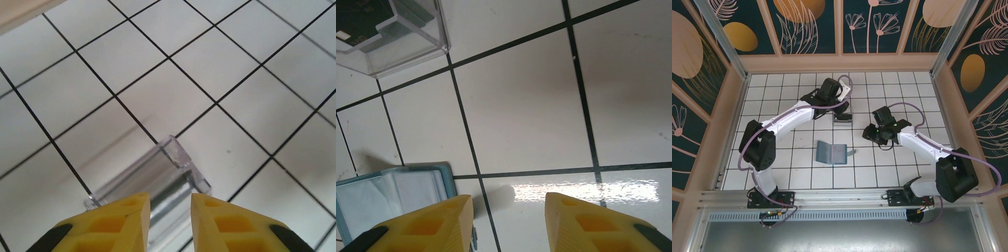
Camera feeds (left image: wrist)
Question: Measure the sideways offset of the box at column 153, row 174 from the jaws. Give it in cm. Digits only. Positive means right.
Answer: -1.9

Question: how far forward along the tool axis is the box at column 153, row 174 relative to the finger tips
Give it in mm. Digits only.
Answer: 133

